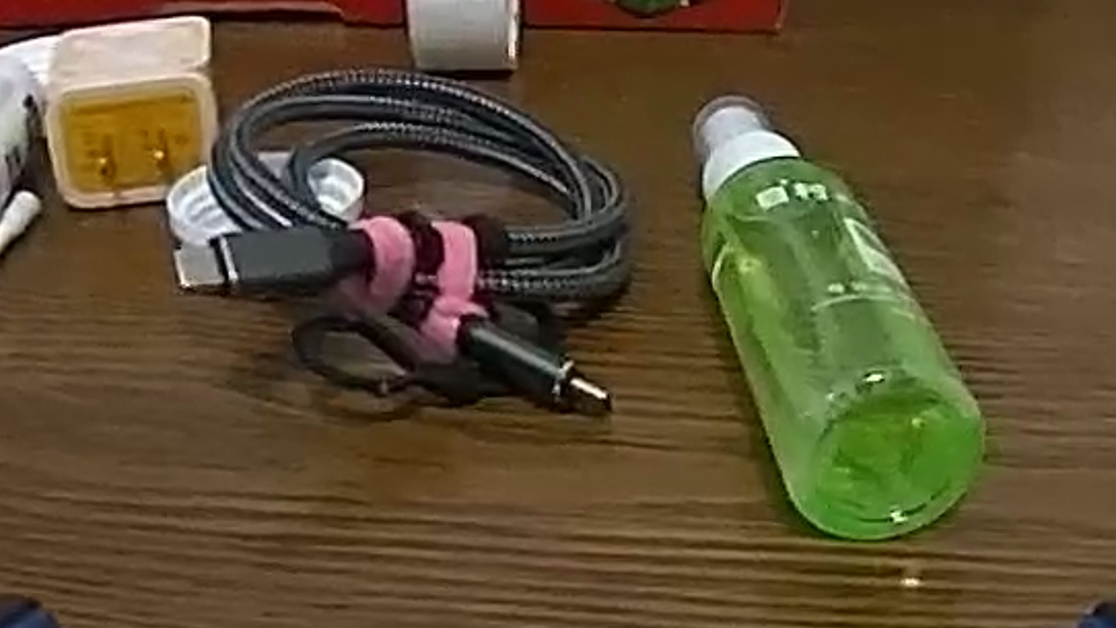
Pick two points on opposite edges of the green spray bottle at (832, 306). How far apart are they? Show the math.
Actual size ~ 3.0 cm
Edges: (740, 353), (900, 273)
Size in the image = sqrt((900 - 740)**2 + (353 - 273)**2) = 179 px
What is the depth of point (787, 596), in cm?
23.0
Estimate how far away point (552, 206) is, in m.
0.351
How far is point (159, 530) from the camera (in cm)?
24.6
